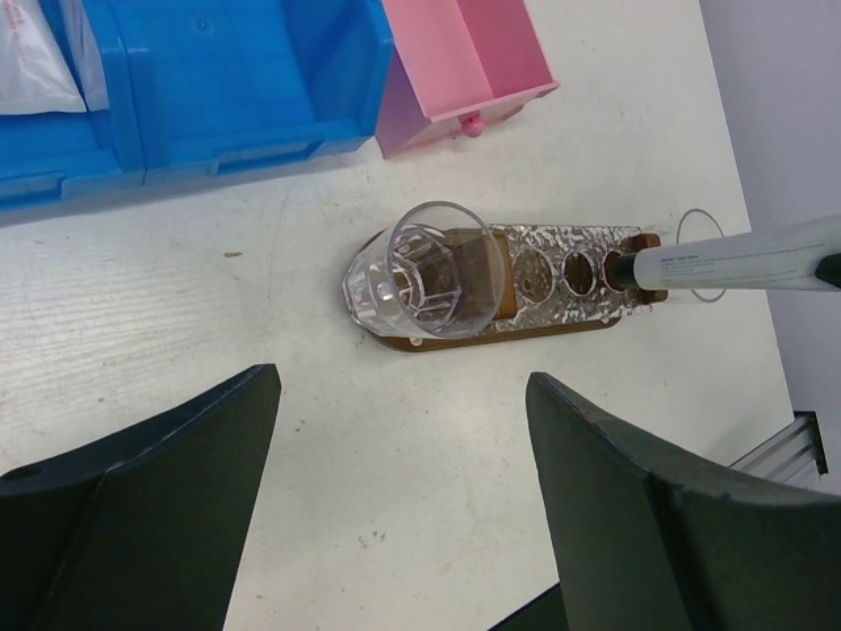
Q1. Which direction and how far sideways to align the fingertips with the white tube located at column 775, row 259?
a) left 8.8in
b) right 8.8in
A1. b)

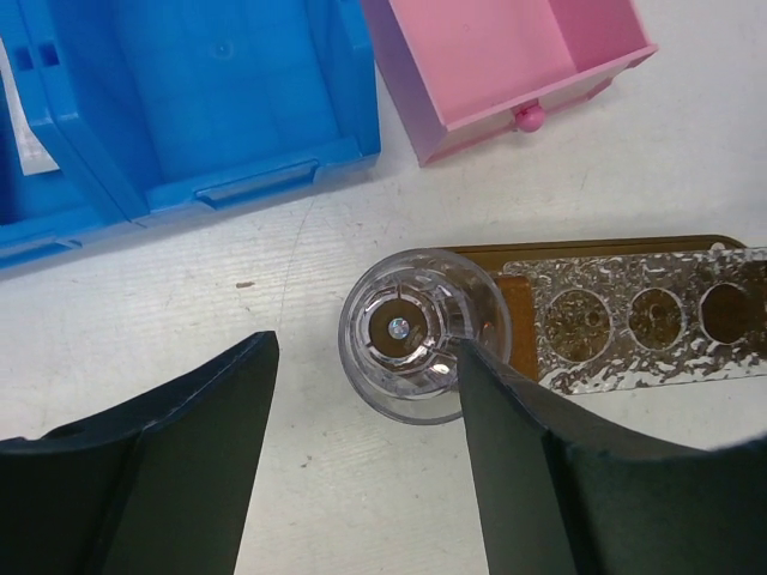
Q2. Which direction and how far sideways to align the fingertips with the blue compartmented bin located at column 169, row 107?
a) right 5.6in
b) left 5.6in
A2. b)

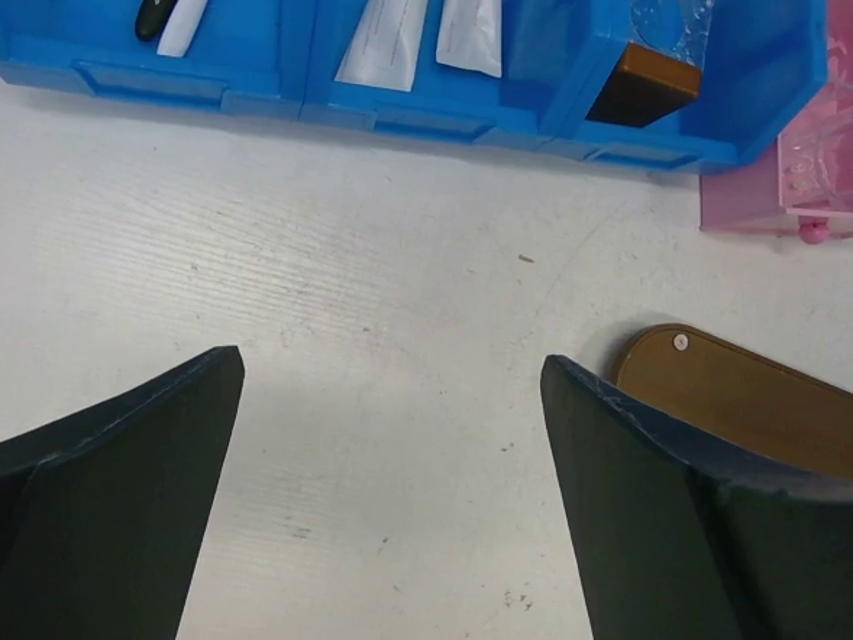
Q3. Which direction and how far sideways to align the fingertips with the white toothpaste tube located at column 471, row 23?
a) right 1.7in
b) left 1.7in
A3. a)

